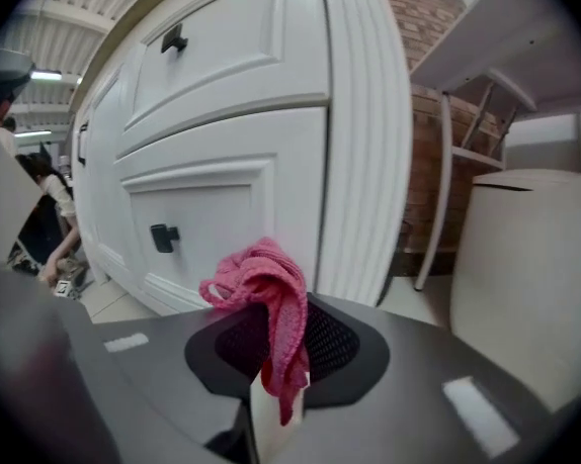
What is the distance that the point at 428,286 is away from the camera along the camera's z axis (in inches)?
19.81

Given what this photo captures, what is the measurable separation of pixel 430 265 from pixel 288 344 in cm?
64.3

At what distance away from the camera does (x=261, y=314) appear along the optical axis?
0.09m

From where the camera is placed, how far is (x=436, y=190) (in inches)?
17.97

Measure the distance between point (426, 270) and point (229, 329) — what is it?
0.68 metres

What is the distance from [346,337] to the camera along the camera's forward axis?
0.06 meters

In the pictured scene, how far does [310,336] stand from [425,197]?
68.4 centimetres

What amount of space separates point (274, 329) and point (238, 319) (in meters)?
0.04

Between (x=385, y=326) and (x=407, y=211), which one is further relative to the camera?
(x=407, y=211)

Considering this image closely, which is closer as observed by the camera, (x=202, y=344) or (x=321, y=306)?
(x=202, y=344)

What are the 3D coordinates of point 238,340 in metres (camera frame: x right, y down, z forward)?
(-0.026, 0.054, 0.067)

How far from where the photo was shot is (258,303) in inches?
3.40

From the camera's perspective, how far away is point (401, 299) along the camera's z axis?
49.3cm

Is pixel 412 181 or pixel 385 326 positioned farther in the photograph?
pixel 412 181

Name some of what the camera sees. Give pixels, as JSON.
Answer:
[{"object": "pink cloth", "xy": [270, 300]}]

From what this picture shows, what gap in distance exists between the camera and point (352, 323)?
6.3 centimetres

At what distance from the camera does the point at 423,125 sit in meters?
0.39

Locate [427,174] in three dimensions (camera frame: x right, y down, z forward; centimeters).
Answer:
(53.7, -21.8, 44.8)
